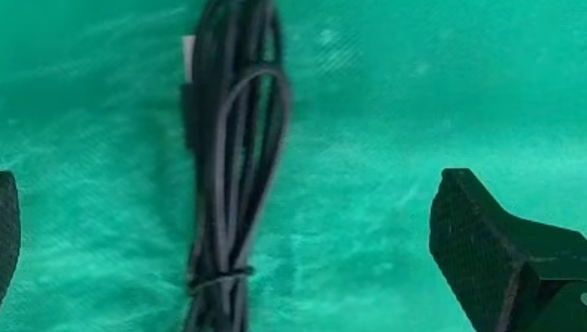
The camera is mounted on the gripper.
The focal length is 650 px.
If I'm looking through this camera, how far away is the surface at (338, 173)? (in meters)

Looks like 0.179 m.

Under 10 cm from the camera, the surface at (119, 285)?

no

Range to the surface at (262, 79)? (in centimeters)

It's about 16.1 cm away.

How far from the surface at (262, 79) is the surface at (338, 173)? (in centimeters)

approx 3.6 cm

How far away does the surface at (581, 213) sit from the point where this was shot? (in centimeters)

It's roughly 20.5 cm from the lens.

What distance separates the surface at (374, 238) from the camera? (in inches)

It's 7.4 in away.

